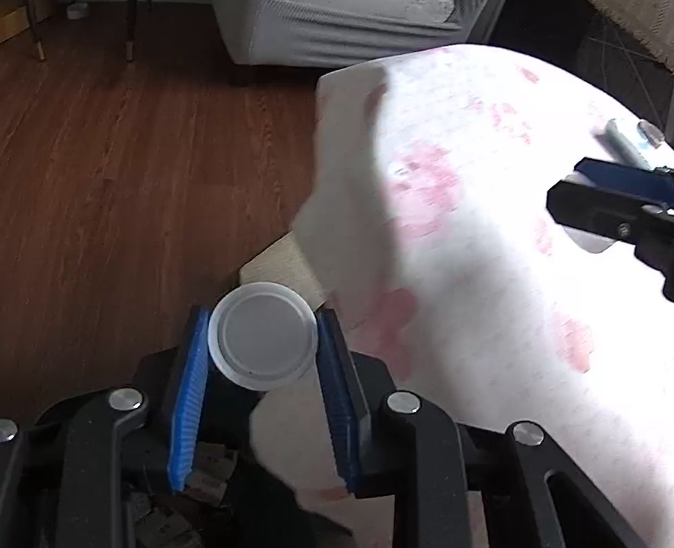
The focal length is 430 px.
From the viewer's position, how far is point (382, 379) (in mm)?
95

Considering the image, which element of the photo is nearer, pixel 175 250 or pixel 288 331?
pixel 288 331

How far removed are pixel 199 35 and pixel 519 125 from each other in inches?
48.93

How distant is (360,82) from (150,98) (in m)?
0.875

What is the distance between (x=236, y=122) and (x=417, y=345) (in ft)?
3.084

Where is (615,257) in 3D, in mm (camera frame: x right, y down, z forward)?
(179, -3, 229)

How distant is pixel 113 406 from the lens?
70mm

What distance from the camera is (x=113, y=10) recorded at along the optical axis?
3.808 ft

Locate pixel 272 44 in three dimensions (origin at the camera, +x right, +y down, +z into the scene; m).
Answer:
(-0.140, -0.546, 0.904)

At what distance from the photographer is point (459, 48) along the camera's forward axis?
332mm

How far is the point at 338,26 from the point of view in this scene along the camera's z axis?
0.901 m

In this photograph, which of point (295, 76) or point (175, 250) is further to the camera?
point (295, 76)

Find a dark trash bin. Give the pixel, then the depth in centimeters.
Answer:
(197, 537), 48.4 centimeters

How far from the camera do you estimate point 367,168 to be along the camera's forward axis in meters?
0.211

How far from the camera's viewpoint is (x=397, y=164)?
8.43 inches

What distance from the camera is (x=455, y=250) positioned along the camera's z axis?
0.629 ft

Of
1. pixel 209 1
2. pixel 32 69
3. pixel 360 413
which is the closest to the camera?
pixel 360 413

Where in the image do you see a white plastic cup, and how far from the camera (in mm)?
(264, 343), 123 mm

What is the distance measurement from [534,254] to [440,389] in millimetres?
97
